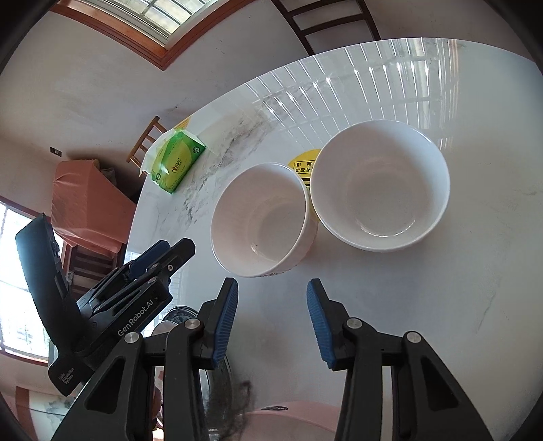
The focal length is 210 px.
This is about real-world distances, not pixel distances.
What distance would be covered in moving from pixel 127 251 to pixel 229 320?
0.632 meters

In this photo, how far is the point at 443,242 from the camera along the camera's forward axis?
0.476ft

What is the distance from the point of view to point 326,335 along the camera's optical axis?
7.6 cm

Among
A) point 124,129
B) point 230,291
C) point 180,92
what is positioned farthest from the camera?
point 124,129

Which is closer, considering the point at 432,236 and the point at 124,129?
the point at 432,236

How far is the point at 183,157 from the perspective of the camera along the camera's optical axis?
0.399 metres

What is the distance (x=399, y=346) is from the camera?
0.208 ft

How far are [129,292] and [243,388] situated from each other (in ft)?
0.642

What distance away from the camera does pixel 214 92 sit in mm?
982

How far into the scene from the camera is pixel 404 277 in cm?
16.0

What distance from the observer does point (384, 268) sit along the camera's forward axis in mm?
174

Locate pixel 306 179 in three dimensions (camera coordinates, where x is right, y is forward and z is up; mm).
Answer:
(44, 250, 62)

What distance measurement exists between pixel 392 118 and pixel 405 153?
9.4cm

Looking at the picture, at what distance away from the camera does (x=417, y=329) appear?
0.452 feet

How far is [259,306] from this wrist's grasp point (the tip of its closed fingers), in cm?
12.2

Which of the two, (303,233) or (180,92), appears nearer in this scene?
(303,233)

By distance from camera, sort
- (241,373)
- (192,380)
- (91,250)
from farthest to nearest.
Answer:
(91,250), (241,373), (192,380)

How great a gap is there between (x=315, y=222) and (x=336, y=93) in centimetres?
23.1

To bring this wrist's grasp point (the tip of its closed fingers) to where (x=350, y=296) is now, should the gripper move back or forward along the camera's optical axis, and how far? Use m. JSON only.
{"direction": "forward", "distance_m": 0.055}

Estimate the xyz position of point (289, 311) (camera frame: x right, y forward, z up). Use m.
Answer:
(0.020, 0.215, -0.088)

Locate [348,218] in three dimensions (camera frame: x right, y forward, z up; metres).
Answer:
(0.073, 0.186, 0.011)

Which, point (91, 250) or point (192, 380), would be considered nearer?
point (192, 380)

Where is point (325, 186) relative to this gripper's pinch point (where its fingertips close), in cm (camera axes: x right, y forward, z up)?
(4.7, 4.6, 7.5)

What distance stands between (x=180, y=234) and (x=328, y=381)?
13.54 inches

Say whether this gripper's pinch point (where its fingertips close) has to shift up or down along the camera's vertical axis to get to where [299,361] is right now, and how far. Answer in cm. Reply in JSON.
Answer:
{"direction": "down", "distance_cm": 10.3}

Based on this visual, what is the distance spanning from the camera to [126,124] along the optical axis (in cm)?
117.8

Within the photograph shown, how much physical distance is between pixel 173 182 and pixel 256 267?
12.74 inches
